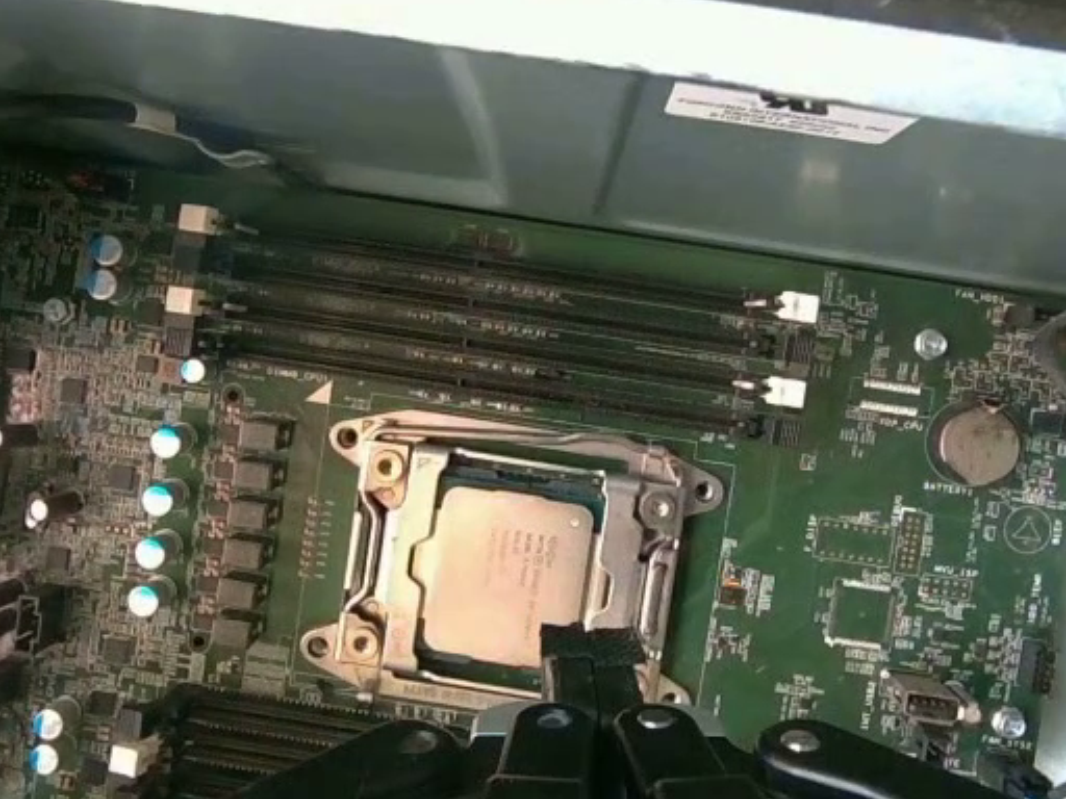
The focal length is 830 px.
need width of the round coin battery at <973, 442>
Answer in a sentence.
The true width of the round coin battery at <973, 442> is 0.9 in.
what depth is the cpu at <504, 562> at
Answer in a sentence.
The distance from the camera to the cpu at <504, 562> is 8.3 in.
